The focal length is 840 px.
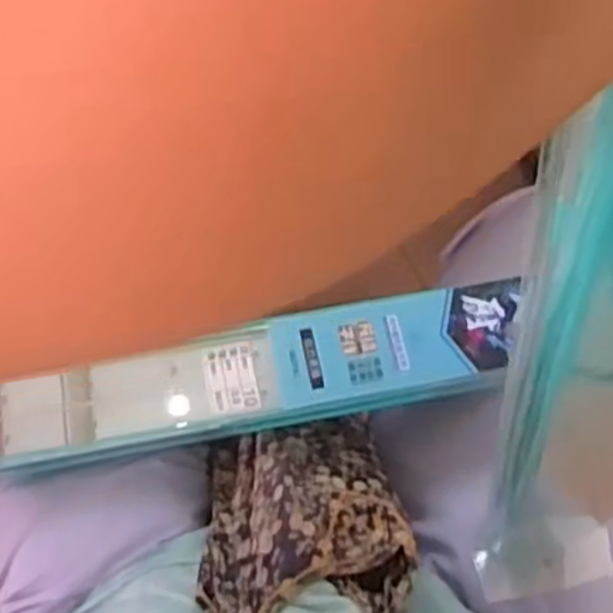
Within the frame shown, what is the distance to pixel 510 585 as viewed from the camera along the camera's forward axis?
49.6 cm

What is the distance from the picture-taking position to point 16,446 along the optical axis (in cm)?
48.0

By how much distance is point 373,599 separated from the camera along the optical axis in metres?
0.46

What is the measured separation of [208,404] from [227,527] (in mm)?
68

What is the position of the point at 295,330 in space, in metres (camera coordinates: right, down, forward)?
(-0.008, 0.015, 0.495)

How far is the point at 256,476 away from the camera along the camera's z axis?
1.655 feet

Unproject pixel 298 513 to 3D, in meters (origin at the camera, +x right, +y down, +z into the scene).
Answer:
(-0.006, 0.111, 0.467)

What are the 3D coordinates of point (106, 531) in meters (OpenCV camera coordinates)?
(-0.114, 0.127, 0.482)

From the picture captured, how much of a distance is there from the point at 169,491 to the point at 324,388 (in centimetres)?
11.1

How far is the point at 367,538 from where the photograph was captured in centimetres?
47.1

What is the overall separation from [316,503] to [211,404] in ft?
0.27

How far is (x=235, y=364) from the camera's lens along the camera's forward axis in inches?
19.77

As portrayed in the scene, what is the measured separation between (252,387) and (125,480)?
0.302ft

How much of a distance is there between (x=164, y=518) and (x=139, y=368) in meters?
0.09

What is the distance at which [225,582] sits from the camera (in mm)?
452

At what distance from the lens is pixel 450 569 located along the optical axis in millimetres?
503

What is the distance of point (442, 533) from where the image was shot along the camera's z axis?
0.51m

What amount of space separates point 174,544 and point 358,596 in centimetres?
10.6
